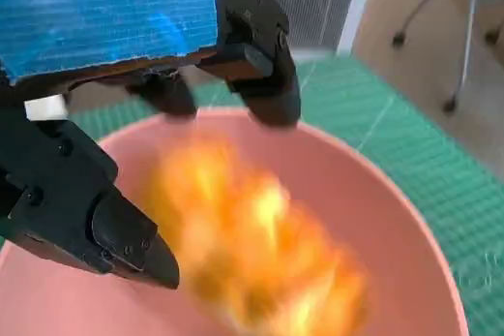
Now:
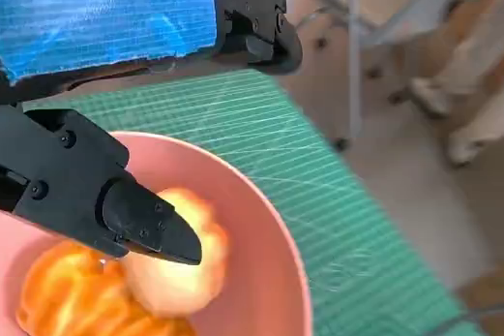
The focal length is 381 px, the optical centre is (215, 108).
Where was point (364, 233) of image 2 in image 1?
[502, 226]
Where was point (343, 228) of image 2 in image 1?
[473, 219]
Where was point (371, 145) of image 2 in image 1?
[481, 144]
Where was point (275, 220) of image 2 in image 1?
[390, 198]
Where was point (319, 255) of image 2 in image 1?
[446, 251]
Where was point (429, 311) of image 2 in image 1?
out of view
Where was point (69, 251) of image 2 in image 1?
hidden
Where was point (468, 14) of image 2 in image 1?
out of view
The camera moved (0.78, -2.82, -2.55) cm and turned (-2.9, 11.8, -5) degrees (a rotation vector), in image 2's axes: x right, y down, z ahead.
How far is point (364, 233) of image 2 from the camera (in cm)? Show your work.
In image 1: (502, 226)
Lens distortion: small
Corrected for the turn = (502, 226) rotated by (2.9, -11.8, 5) degrees = (383, 211)
Shift in y = 211 − 233 = -22 px
Pixels from centre = 211 − 108 = 103 px
Depth = (focal length × move down − pixels from centre × move ahead) / shift = (381 × (-2.82) − 103 × (-2.55)) / (-22) = (-1074.42 − (-262.65)) / (-22) = -811.77 / (-22) = 36.9 cm
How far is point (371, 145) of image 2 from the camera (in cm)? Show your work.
In image 1: (481, 144)
Lens distortion: small
Corrected for the turn = (481, 144) rotated by (2.9, -11.8, 5) degrees = (374, 139)
Shift in y = 139 − 145 = -6 px, too small to triangulate
Estimated depth ≈ 158.0 cm
